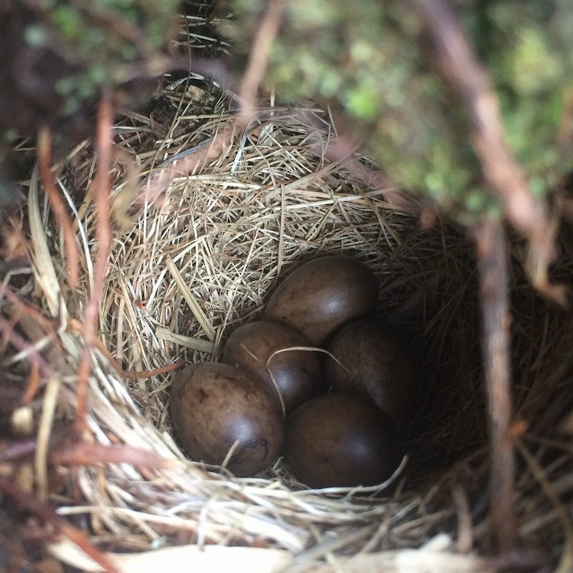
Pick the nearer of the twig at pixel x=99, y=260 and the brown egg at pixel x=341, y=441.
The twig.
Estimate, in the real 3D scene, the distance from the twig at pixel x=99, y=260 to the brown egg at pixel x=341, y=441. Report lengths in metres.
About 0.060 m.
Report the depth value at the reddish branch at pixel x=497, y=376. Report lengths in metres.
About 0.111 m.
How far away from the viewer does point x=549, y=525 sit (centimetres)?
About 11.4 cm.
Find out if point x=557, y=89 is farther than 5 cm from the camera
Yes.
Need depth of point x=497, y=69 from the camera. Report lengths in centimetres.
About 10.1 cm.
